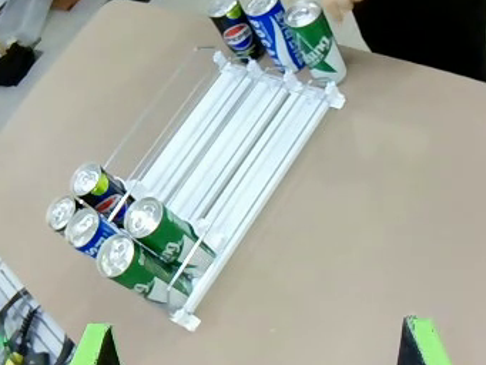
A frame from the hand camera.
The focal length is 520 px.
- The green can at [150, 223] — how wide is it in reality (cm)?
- Close to 5.0 cm.
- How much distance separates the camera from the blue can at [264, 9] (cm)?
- That's 69.7 cm.
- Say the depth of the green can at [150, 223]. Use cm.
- Estimated at 56.1 cm.
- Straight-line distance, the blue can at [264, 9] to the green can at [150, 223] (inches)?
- Around 13.2 in, point to point.
